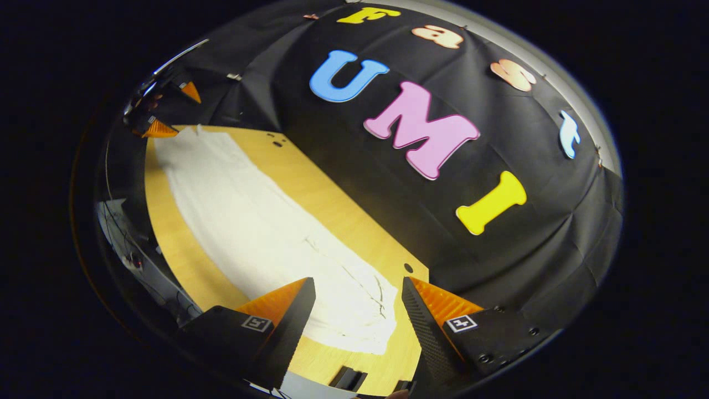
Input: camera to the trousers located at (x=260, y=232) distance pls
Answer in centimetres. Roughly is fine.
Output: ~34 centimetres.
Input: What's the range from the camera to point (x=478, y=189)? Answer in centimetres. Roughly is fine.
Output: ~55 centimetres.
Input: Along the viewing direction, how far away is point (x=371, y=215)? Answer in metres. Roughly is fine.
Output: ~0.81 metres.
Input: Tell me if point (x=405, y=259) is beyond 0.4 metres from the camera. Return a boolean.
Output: True
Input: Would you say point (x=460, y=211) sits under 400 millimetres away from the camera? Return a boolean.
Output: False
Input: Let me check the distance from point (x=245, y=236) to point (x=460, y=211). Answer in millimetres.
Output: ~705 millimetres.
